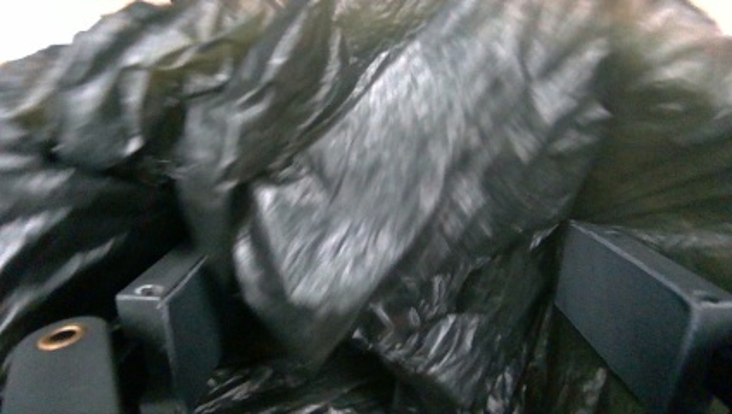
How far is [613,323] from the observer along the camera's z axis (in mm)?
78

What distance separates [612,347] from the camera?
0.079 meters

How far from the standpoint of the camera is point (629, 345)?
0.075 meters

